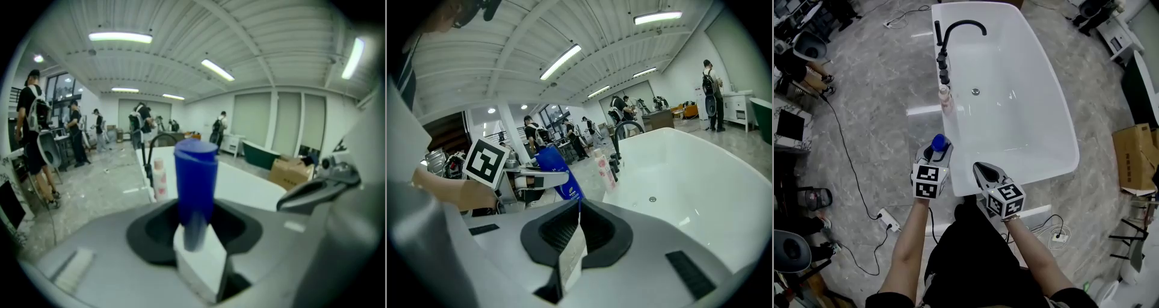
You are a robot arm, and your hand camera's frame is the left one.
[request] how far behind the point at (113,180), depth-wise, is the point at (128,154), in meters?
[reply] I'd say 1.22 m.
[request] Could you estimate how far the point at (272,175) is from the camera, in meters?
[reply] 1.44 m, roughly.
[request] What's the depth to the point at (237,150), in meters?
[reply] The camera is 3.15 m from the point at (237,150).
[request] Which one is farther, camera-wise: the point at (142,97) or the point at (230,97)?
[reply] The point at (142,97).
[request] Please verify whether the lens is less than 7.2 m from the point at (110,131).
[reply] yes
